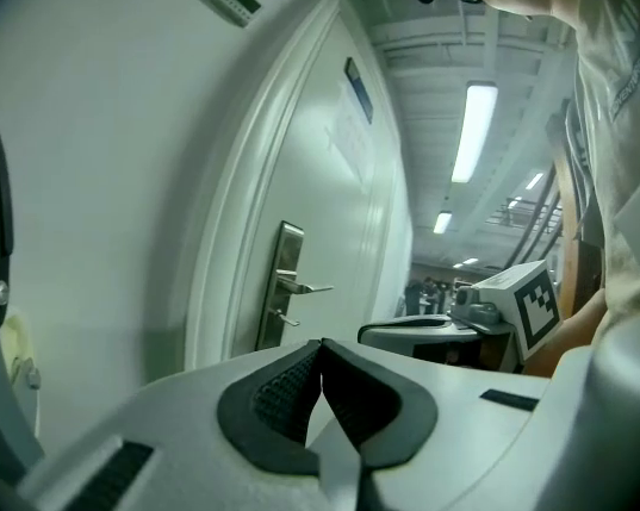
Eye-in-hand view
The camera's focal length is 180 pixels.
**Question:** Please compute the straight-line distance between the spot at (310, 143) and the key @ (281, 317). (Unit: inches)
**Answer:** ~16.0 inches

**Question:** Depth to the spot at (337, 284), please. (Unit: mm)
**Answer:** About 651 millimetres from the camera.

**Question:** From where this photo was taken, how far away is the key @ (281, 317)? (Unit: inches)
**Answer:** Approximately 14.6 inches.

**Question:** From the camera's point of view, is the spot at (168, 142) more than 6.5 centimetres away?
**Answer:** Yes.

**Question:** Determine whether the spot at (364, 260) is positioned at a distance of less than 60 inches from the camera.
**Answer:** Yes.

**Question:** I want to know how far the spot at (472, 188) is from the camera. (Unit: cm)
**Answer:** 205.7 centimetres from the camera.

